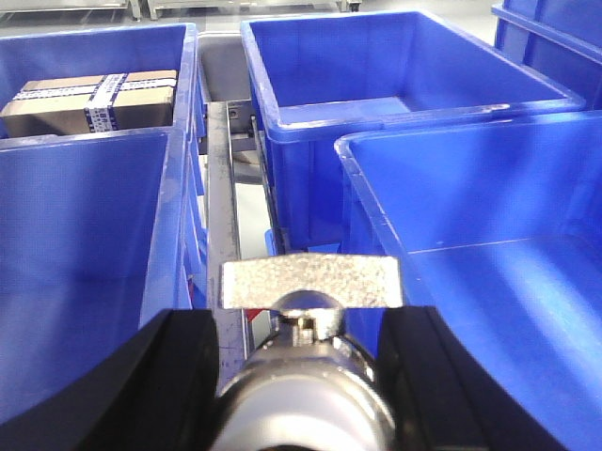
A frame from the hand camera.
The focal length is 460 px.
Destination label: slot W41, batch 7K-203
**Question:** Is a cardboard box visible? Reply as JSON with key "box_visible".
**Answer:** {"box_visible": true}

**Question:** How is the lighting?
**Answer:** Bright and fairly even

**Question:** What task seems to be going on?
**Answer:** Sorting items into bins

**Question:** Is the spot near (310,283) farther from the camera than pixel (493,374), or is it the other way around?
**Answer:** pixel (493,374)

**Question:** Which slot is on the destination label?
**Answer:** The destination label gives slot W41.

